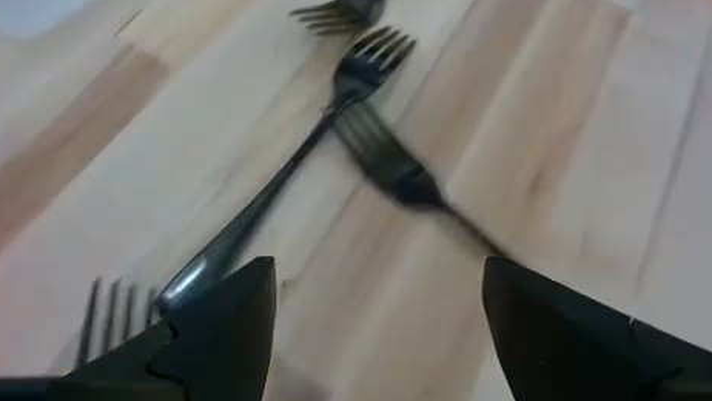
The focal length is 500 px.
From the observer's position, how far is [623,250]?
0.216m

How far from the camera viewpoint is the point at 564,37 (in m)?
0.269

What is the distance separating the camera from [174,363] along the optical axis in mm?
61

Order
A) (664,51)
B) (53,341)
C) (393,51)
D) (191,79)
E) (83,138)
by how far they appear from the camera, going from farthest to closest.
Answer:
(664,51)
(393,51)
(191,79)
(83,138)
(53,341)

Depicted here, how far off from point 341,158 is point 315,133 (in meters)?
0.017

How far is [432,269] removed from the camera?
0.660ft

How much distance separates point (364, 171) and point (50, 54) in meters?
0.154

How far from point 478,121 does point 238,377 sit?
0.188 meters

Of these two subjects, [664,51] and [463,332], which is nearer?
[463,332]

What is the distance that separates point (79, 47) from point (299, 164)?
0.120 meters

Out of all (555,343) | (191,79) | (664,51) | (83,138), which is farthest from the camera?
(664,51)

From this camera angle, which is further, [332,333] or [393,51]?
[393,51]

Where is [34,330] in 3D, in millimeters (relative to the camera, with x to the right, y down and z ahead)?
(-113, 46, 171)

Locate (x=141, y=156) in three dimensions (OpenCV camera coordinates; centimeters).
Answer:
(-9.0, -1.8, 20.5)

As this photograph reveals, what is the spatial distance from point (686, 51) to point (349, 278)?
0.752 ft

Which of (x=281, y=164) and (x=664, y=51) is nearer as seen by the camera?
(x=281, y=164)

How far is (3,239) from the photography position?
0.599ft

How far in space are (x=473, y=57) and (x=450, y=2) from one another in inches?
1.54

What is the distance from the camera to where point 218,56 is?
234mm

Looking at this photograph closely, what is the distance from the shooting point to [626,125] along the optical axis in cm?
24.7

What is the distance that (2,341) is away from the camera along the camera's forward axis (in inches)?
6.60

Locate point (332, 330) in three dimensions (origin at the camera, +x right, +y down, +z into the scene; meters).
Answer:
(-0.009, 0.048, 0.185)

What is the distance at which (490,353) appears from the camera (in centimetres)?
19.0
